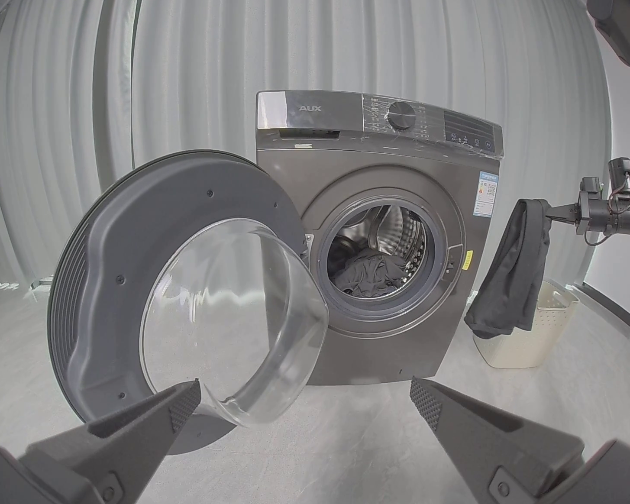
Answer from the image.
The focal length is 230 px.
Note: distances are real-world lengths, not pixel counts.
straight-line distance pixel column 266, row 125 to pixel column 235, row 98	66.6 cm
pixel column 150, row 326 camera distance	18.1 cm
Euclidean distance pixel column 150, row 326 to pixel column 462, row 271	68.1 cm
depth order pixel column 266, row 125 vs pixel column 462, row 271 - farther	pixel column 462, row 271
camera proximity pixel column 235, row 98 vs pixel column 379, row 267	pixel column 379, row 267
